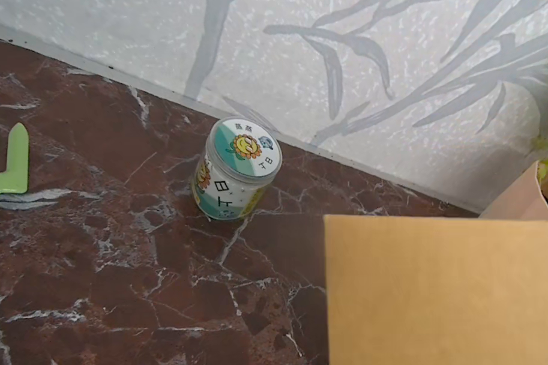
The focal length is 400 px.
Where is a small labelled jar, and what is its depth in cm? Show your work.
Location: (239, 165)
Edge pixels: (216, 219), (256, 123)
Size in pixels = √((256 - 216)² + (219 - 123)²) = 104 px
Actual size ≈ 11.4 cm
Distance from the camera = focal length · actual size / size in pixels = 400 · 11.4 / 104 = 43.8 cm
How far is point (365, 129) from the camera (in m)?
0.665
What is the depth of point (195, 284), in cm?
42.4
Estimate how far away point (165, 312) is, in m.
0.393
